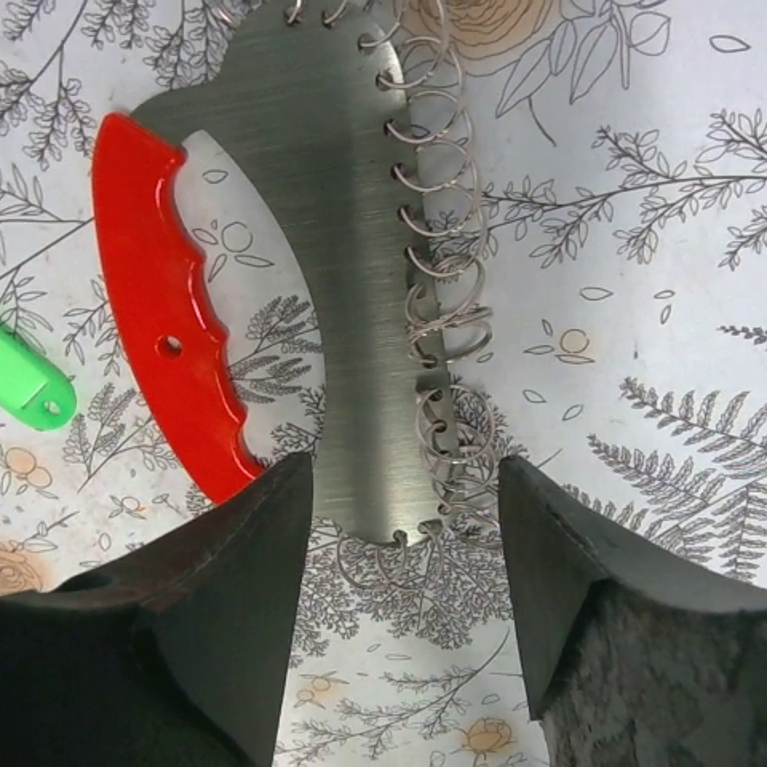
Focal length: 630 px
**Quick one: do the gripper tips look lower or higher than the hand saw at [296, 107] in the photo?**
lower

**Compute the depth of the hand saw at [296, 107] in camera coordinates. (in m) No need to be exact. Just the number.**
0.15

